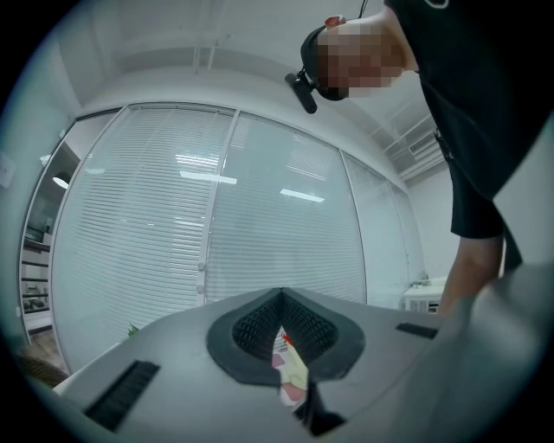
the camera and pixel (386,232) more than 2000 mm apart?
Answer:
Nope.
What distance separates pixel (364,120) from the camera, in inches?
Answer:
70.9 in.
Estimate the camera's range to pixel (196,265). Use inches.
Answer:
21.1 in.
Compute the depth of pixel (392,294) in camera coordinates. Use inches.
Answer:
42.2 in.
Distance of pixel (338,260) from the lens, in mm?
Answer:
852 mm.
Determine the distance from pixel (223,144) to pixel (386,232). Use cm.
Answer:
179.7 cm.
